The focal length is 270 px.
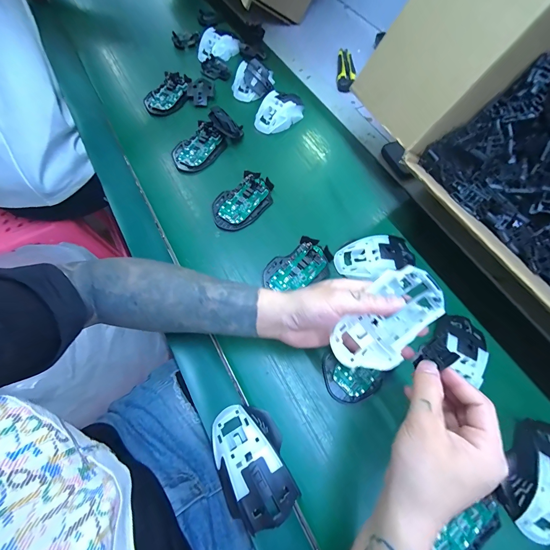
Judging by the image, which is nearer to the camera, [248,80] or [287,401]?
[287,401]

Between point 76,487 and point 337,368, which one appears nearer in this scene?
point 76,487

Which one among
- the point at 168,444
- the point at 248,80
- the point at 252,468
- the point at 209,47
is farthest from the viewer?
the point at 209,47

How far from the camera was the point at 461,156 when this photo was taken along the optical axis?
34.4cm

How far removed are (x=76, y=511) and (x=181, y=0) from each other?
112.1 centimetres

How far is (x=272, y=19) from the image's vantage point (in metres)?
0.672

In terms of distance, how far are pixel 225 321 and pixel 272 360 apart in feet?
0.310

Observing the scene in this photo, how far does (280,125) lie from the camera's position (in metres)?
0.514

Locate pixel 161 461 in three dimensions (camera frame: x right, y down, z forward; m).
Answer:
(-0.166, 0.272, 0.393)

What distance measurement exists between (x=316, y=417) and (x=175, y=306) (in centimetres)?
21.0

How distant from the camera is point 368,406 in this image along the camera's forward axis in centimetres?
32.7

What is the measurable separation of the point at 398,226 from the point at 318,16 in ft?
2.015

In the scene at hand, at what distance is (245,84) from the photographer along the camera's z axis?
0.549 metres

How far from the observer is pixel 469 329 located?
355mm

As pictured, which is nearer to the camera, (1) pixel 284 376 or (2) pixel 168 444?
(1) pixel 284 376

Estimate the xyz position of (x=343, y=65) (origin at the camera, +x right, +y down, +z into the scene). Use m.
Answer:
(0.152, -0.465, 0.597)

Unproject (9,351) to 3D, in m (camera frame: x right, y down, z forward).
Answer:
(-0.208, 0.060, 0.212)

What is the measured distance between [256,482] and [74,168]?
0.718 m

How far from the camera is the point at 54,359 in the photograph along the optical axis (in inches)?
10.13

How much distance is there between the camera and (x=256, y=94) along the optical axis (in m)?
0.550

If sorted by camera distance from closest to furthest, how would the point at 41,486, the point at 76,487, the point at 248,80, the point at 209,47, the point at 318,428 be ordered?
the point at 41,486
the point at 76,487
the point at 318,428
the point at 248,80
the point at 209,47

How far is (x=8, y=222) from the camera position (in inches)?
28.28

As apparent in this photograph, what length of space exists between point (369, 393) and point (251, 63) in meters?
0.616
